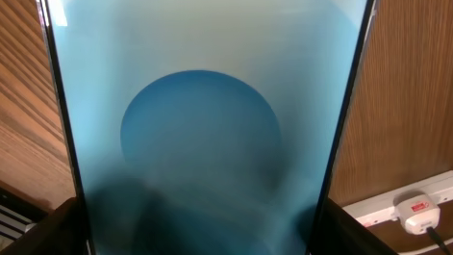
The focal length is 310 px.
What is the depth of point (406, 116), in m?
0.369
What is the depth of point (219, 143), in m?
0.084
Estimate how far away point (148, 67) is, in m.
0.076
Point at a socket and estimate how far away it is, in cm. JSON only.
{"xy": [371, 211], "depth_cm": 47.9}
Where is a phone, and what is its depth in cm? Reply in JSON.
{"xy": [207, 32], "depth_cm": 7.2}
